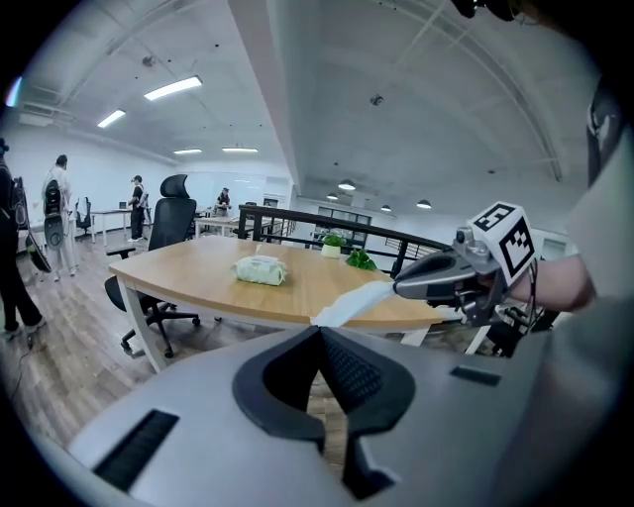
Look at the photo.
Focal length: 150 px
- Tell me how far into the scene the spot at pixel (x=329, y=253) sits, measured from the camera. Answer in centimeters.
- 98.1 cm.
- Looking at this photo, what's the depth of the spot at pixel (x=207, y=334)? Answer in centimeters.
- 97.7 cm.
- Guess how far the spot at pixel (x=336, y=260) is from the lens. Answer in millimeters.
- 918 mm.
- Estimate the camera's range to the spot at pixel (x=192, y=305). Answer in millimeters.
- 322 mm.
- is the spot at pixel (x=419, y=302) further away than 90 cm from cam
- No.
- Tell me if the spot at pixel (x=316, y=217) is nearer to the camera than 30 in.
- No.
